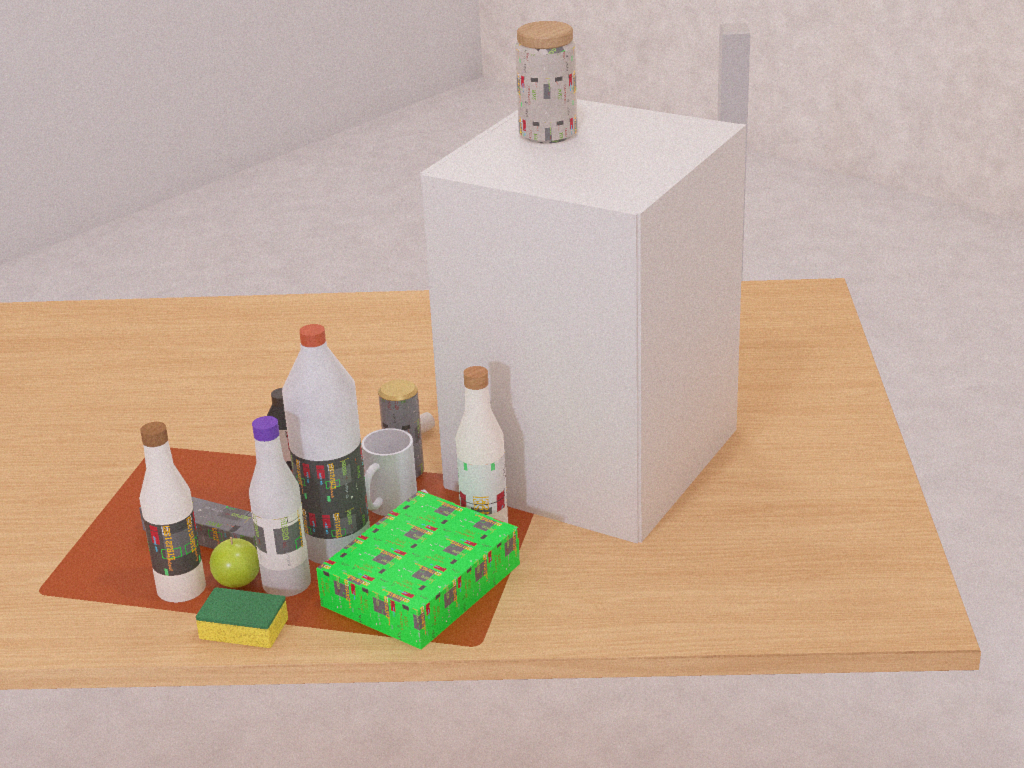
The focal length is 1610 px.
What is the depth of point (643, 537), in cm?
204.1
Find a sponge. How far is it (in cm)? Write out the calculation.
Location: (242, 617)
Edge pixels: (198, 612), (284, 622)
Apparent size = sqrt((284 - 198)**2 + (622 - 612)**2) = 87 px
Real size ~ 10.2 cm
Distance from the camera = focal length * real size / apparent size = 1610 * 10.2 / 87 = 188.8 cm
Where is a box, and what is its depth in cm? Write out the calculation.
Location: (419, 568)
Edge pixels: (355, 620), (479, 513)
Apparent size = sqrt((479 - 355)**2 + (620 - 513)**2) = 164 px
Real size ~ 20.8 cm
Distance from the camera = focal length * real size / apparent size = 1610 * 20.8 / 164 = 204.2 cm
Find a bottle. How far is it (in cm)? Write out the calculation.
Location: (481, 450)
Edge pixels: (456, 446), (503, 443)
Apparent size = sqrt((503 - 456)**2 + (446 - 443)**2) = 47 px
Real size ~ 5.8 cm
Distance from the camera = focal length * real size / apparent size = 1610 * 5.8 / 47 = 198.7 cm
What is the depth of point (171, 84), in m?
4.86
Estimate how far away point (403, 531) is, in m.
1.98
